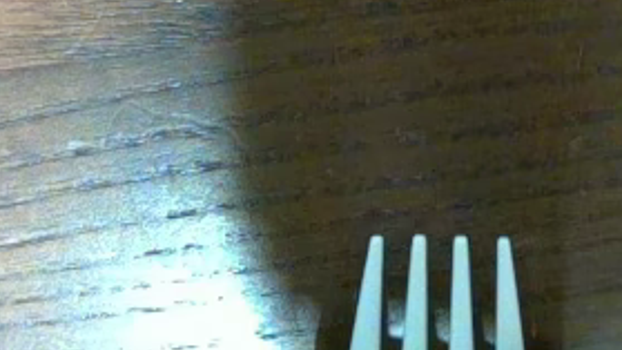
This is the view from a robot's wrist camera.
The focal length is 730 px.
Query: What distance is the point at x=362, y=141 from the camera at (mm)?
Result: About 85mm
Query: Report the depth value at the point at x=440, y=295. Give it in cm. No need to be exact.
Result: About 9cm
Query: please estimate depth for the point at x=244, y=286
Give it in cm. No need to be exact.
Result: About 10cm
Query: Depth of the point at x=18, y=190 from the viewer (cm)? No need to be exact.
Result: About 10cm
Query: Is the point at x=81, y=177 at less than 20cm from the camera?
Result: Yes
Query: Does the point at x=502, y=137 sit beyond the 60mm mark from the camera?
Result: Yes
